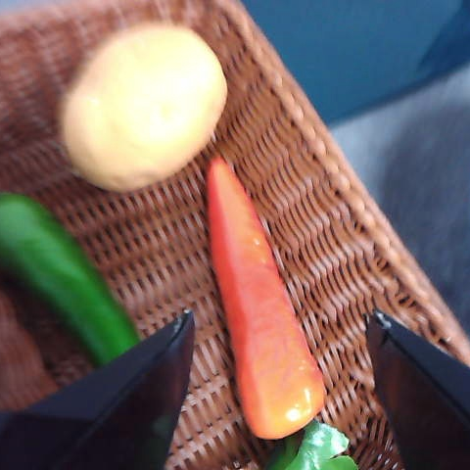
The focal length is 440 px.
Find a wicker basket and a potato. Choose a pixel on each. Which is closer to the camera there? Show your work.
Wicker basket: pixel (346, 264), depth ≈ 23.0 cm
Potato: pixel (143, 105), depth ≈ 20.2 cm
Comparison: 20.2 < 23.0
Answer: potato
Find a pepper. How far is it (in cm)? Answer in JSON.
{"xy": [19, 235], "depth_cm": 19.6}
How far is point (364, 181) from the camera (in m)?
0.300
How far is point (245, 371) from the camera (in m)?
0.093
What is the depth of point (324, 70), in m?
0.320
